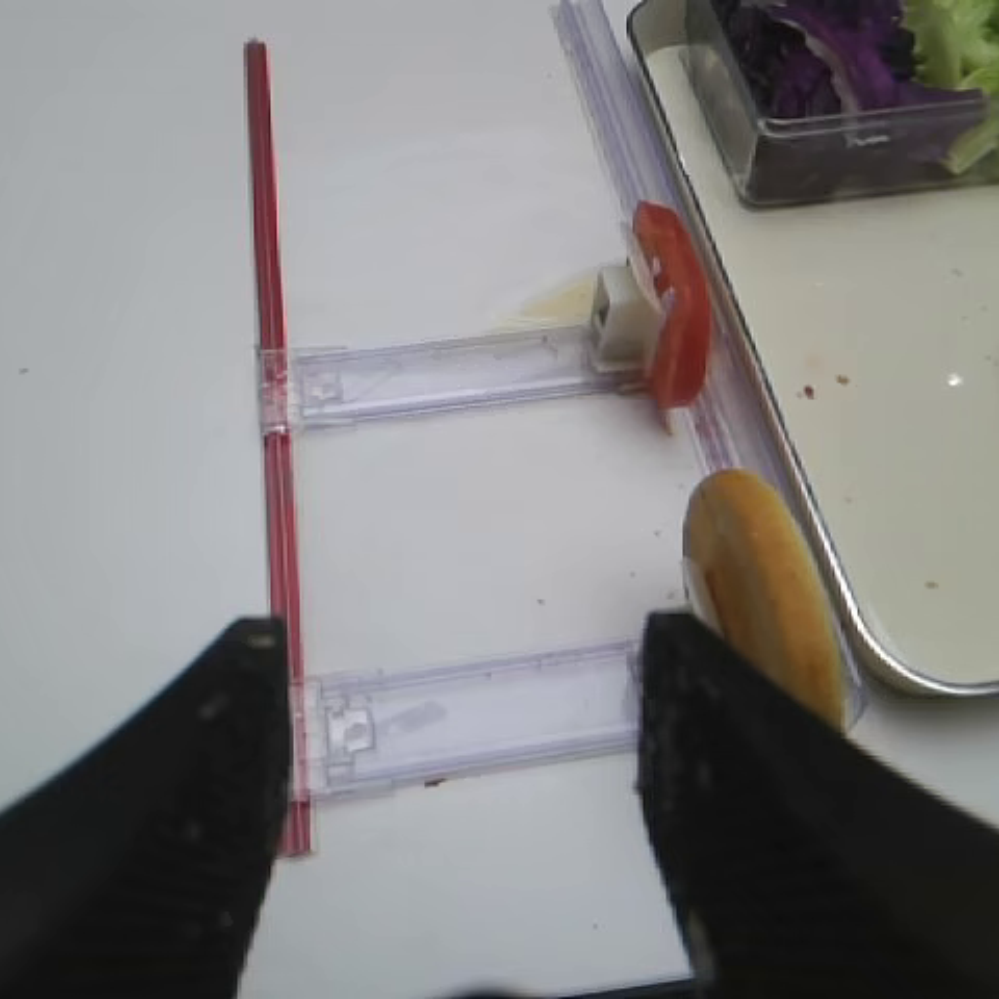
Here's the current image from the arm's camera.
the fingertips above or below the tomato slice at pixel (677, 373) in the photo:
below
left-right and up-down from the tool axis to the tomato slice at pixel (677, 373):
7.7 cm to the right and 3.4 cm down
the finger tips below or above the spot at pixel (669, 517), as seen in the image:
below
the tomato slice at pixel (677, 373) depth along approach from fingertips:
23.9 cm
